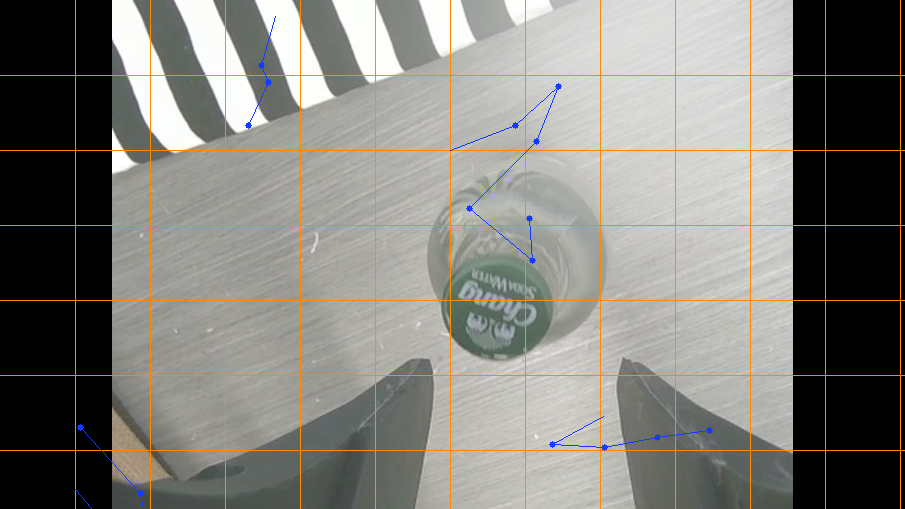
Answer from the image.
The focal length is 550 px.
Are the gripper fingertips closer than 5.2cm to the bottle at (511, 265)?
Yes

